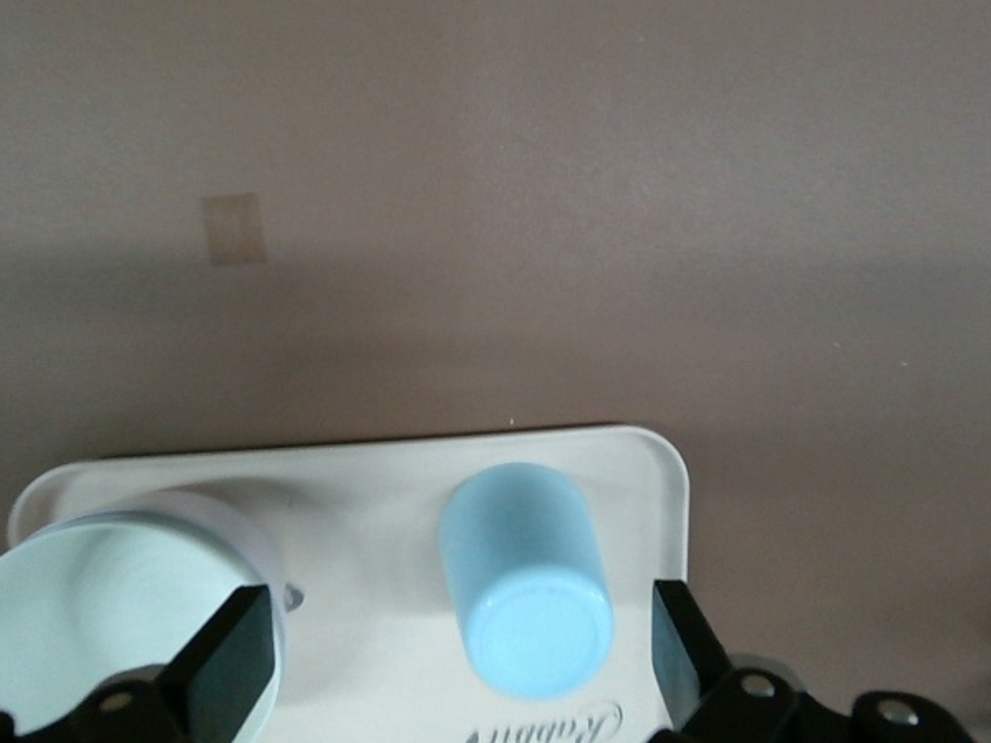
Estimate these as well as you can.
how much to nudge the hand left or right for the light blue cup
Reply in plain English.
Approximately 16 millimeters to the right.
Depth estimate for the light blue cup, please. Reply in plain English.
Roughly 241 millimeters from the viewpoint.
